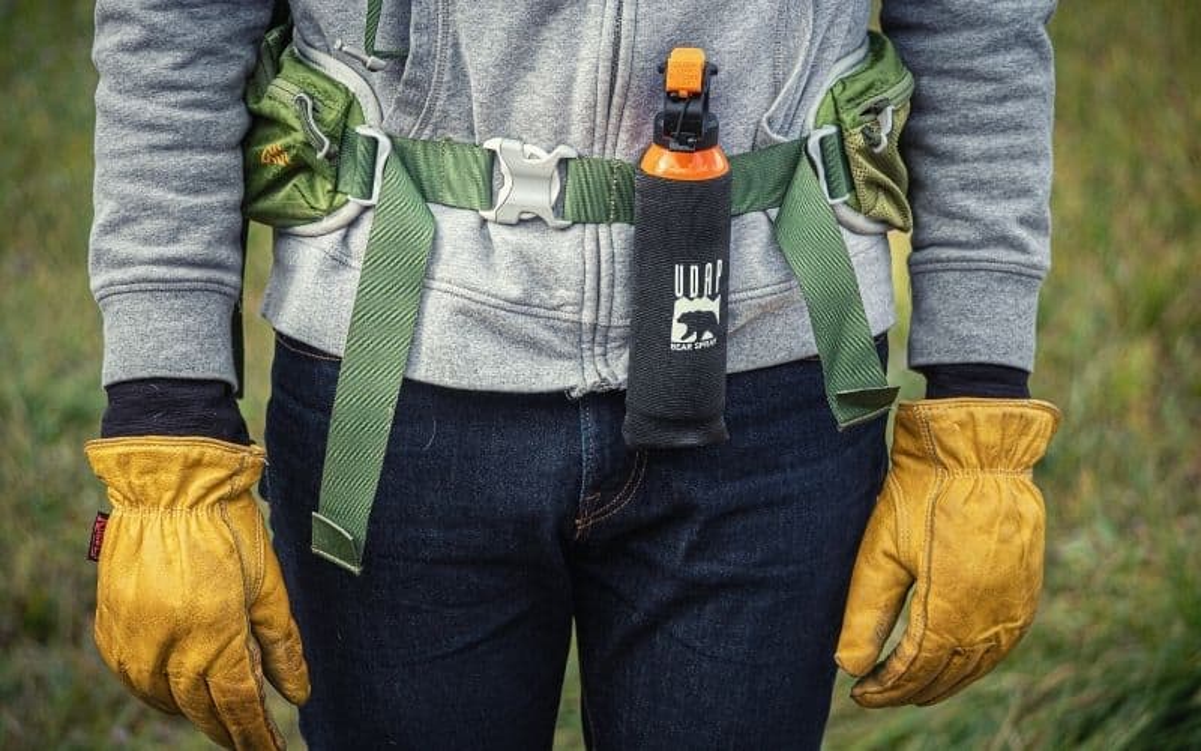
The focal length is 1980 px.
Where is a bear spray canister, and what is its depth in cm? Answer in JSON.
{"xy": [680, 271], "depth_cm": 114.6}
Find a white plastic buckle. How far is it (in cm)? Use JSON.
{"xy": [527, 182], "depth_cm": 115.7}
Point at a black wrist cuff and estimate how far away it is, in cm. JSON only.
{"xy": [173, 410], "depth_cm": 118.6}
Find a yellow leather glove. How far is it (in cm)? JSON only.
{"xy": [949, 548], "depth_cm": 126.1}
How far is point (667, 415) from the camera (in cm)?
115.4
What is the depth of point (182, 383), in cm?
119.1
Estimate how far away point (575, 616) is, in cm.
130.6
